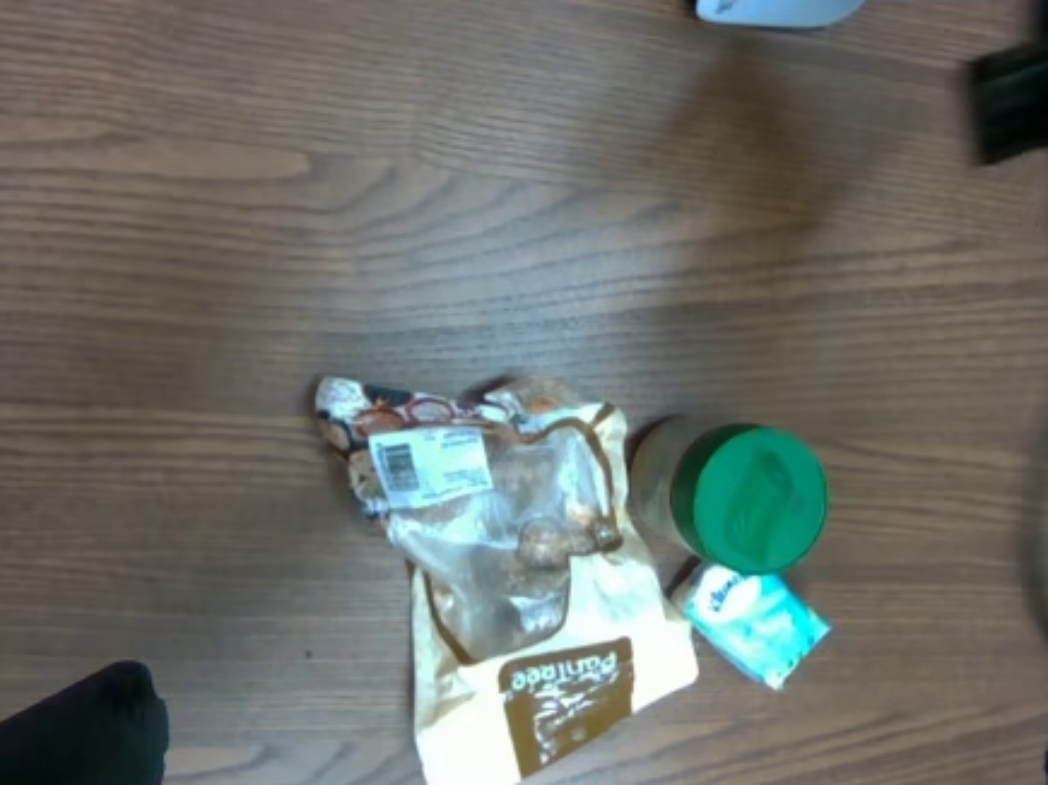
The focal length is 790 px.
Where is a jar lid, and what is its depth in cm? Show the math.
Location: (748, 492)
Opposite edges: (673, 498), (827, 498)
Apparent size = 827 − 673 = 154 px
Physical size ≈ 6.9 cm
Depth = focal length × physical size ÷ apparent size = 790 × 6.9 ÷ 154 = 35.4 cm
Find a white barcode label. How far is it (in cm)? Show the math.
Location: (427, 458)
Opposite edges: (378, 475), (484, 453)
Apparent size = √((484 − 378)² + (475 − 453)²) = 108 px
Physical size ≈ 4.8 cm
Depth = focal length × physical size ÷ apparent size = 790 × 4.8 ÷ 108 = 35.1 cm
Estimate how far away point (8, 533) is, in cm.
34.7
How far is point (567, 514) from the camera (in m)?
0.38
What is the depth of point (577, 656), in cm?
38.3
